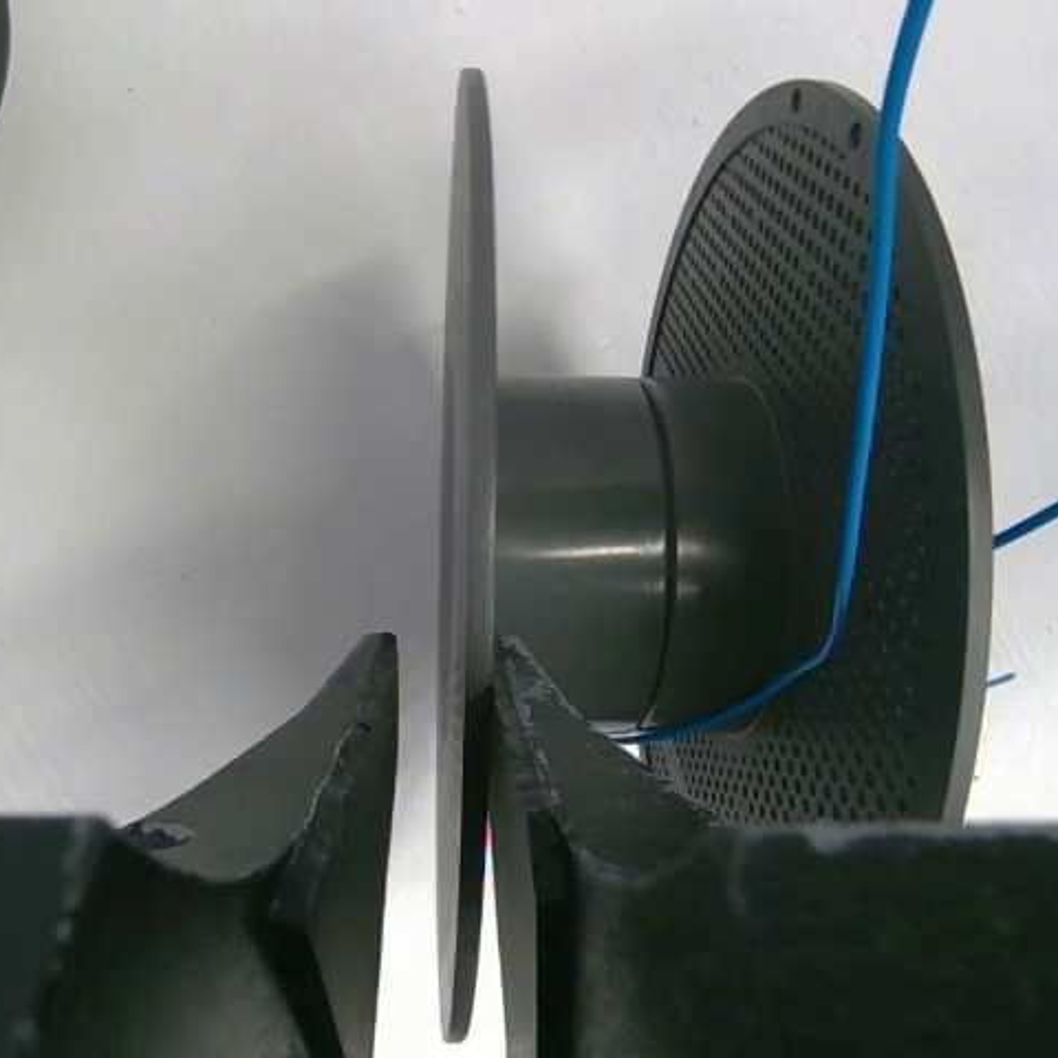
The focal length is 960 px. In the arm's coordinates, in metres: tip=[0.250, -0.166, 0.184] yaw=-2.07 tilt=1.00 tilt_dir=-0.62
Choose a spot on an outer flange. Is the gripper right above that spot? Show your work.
Outer flange: at (468, 640)
Spot straight below the gripper: (360, 653)
Offset right in the image ≈ -0.001 m
Offset up in the image ≈ 0.003 m
Image right, in the arm's axes = (cos(yaw), sin(yaw)) = (cos(-2.07), sin(-2.07)) = (-0.479, -0.878)
Image up, in the arm's axes = (-sin(yaw), cos(yaw)) = (0.878, -0.479)
Move = offset right * image right + offset up * image up = -0.001 * (-0.479, -0.878) + 0.003 * (0.878, -0.479) = (0.003, -0.001) m
New position = tip + move = (0.250, -0.166) + (0.003, -0.001) = (0.253, -0.167) m
Distance to move = sqrt(0.003^2 + (-0.001)^2) = 0.003 m
Lined up (within 0.02 m)? 0.003 < 0.02, so yes
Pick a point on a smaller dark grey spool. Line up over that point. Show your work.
Smaller dark grey spool: at (642, 497)
Spot straight below the gripper: (360, 653)
Offset right in the image ≈ 0.045 m
Offset up in the image ≈ 0.031 m
Image right, in the arm's axes = (cos(yaw), sin(yaw)) = (cos(-2.07), sin(-2.07)) = (-0.479, -0.878)
Image up, in the arm's axes = (-sin(yaw), cos(yaw)) = (0.878, -0.479)
Move = offset right * image right + offset up * image up = 0.045 * (-0.479, -0.878) + 0.031 * (0.878, -0.479) = (0.006, -0.054) m
New position = tip + move = (0.250, -0.166) + (0.006, -0.054) = (0.256, -0.220) m
Distance to move = sqrt(0.006^2 + (-0.054)^2) = 0.054 m
Lined up before moving (within 0.02 m)? 0.054 >= 0.02, so no
